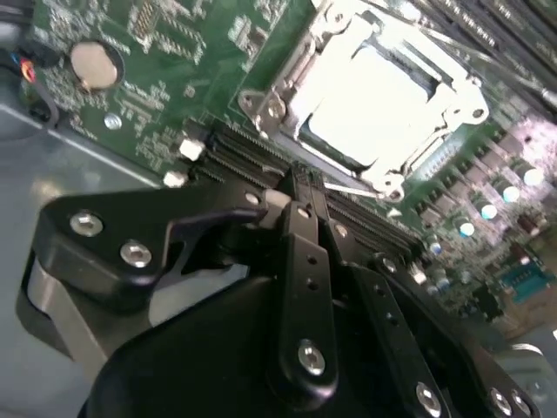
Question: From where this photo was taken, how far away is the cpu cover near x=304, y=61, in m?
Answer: Around 0.147 m

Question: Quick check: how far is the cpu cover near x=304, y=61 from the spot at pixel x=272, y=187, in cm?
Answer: Around 6.8 cm

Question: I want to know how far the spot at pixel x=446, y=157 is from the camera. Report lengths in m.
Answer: Around 0.176 m

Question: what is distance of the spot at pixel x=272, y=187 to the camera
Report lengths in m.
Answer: Around 0.188 m

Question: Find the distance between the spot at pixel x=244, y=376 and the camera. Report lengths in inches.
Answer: Around 2.4 in

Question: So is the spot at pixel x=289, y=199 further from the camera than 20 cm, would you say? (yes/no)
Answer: No

